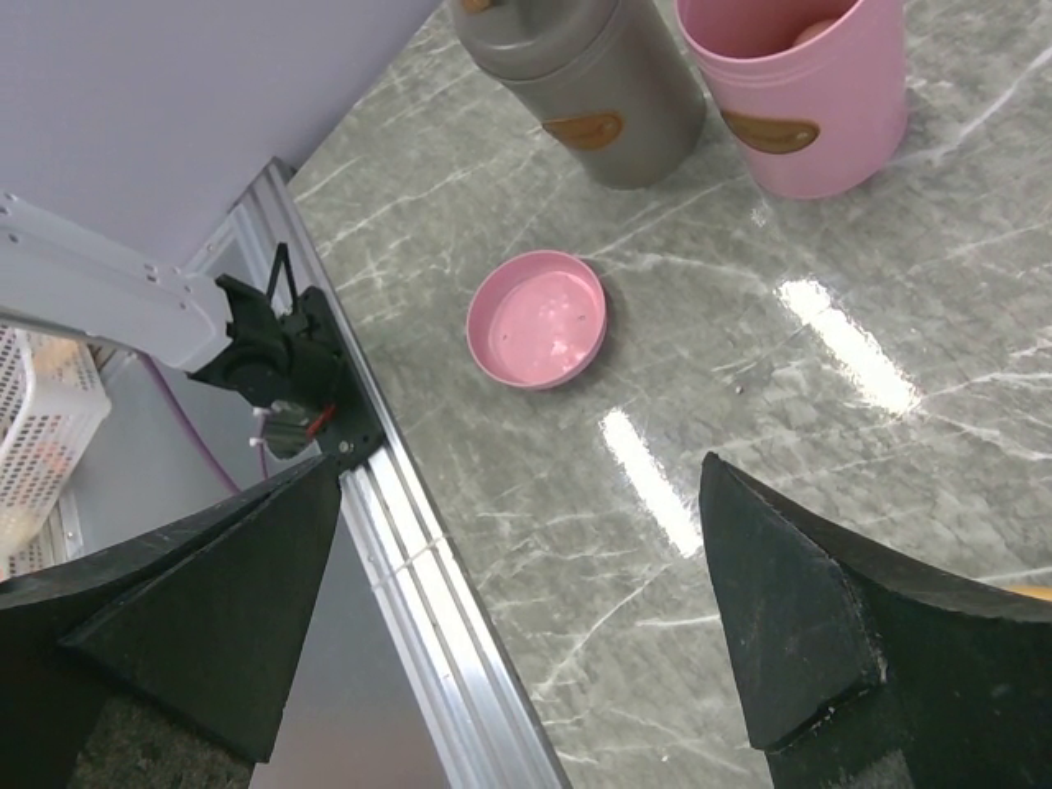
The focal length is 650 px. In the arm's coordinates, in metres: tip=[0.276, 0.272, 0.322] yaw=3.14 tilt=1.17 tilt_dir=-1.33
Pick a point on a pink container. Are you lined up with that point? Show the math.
Pink container: pixel (812, 110)
Going straight down, the gripper lands at: (780, 517)
Error right in the picture ≈ 0.055 m
Error up in the picture ≈ 0.206 m
Picture right, in the arm's axes = (cos(yaw), sin(yaw)) = (cos(3.14), sin(3.14)) = (-1.000, 0.002)
Picture up, in the arm's axes = (-sin(yaw), cos(yaw)) = (-0.002, -1.000)
Move = error right × picture right + error up × picture up = 0.055 × (-1.000, 0.002) + 0.206 × (-0.002, -1.000) = (-0.055, -0.206) m
New position = tip + move = (0.276, 0.272) + (-0.055, -0.206) = (0.221, 0.066) m
Length of the move = √((-0.055)² + (-0.206)²) = 0.213 m
Lined up (within 0.02 m)? 0.213 ≥ 0.02, so no
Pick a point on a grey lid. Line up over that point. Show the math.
Grey lid: pixel (520, 40)
Going straight down, the gripper lands at: (780, 517)
Error right in the picture ≈ -0.089 m
Error up in the picture ≈ 0.268 m
Picture right, in the arm's axes = (cos(yaw), sin(yaw)) = (cos(3.14), sin(3.14)) = (-1.000, 0.002)
Picture up, in the arm's axes = (-sin(yaw), cos(yaw)) = (-0.002, -1.000)
Move = error right × picture right + error up × picture up = -0.089 × (-1.000, 0.002) + 0.268 × (-0.002, -1.000) = (0.088, -0.268) m
New position = tip + move = (0.276, 0.272) + (0.088, -0.268) = (0.364, 0.004) m
Length of the move = √(0.088² + (-0.268)²) = 0.282 m
Lined up to begin with (within 0.02 m)? 0.282 ≥ 0.02, so no
